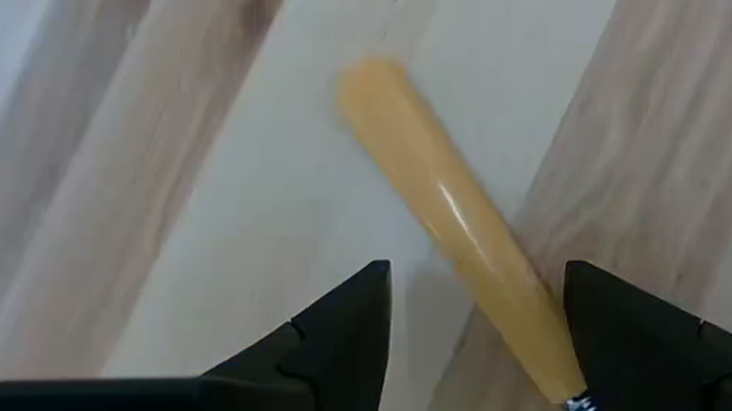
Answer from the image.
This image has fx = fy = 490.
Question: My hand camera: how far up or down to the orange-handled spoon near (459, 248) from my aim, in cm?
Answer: 0.4 centimetres up

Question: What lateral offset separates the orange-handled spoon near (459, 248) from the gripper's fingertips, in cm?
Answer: 0.4 centimetres to the left

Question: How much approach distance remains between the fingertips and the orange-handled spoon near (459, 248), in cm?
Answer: approx. 0.9 centimetres

